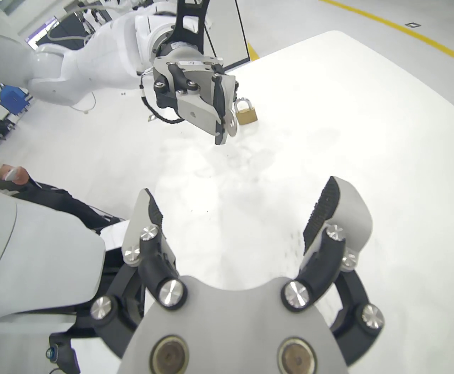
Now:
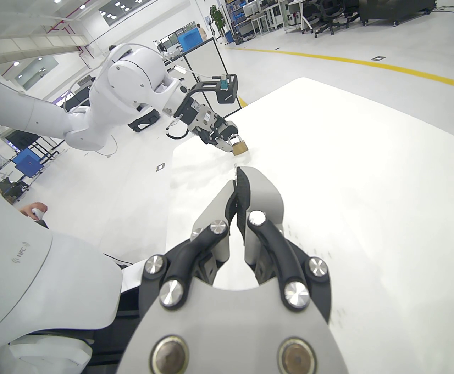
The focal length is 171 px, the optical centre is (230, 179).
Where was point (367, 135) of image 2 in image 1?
[411, 128]
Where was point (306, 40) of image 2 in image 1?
out of view
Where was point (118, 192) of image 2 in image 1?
[108, 141]
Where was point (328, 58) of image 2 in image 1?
[359, 12]
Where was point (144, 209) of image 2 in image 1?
[134, 162]
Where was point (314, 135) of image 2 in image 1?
[345, 114]
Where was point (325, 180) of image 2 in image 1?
[351, 179]
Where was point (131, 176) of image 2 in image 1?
[121, 124]
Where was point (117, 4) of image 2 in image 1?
out of view
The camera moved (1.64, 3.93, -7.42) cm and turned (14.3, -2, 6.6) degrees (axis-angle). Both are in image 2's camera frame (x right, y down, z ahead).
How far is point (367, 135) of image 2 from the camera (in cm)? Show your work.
Same point in image 1: (411, 128)
Lens distortion: too large to triangulate
Estimated depth ≈ 34.5 cm
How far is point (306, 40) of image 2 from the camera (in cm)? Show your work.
Same point in image 1: out of view, so can't triangulate
Estimated depth ≈ 343.9 cm
